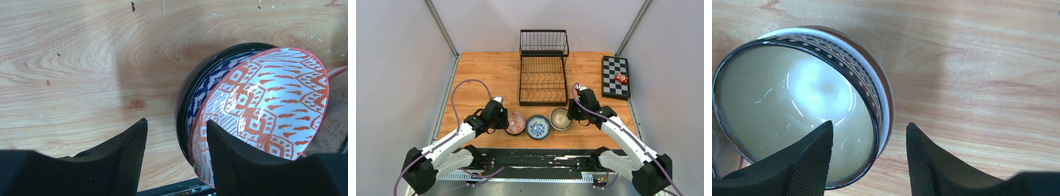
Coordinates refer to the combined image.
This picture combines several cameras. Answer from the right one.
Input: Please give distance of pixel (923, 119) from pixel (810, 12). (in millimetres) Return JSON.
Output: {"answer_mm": 148}
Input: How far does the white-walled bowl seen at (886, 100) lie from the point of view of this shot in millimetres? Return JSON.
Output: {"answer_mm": 172}
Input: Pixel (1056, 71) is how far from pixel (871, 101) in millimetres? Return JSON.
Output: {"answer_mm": 165}
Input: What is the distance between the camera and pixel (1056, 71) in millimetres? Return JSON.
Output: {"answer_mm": 216}
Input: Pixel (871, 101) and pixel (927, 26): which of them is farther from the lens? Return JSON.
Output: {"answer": "pixel (927, 26)"}
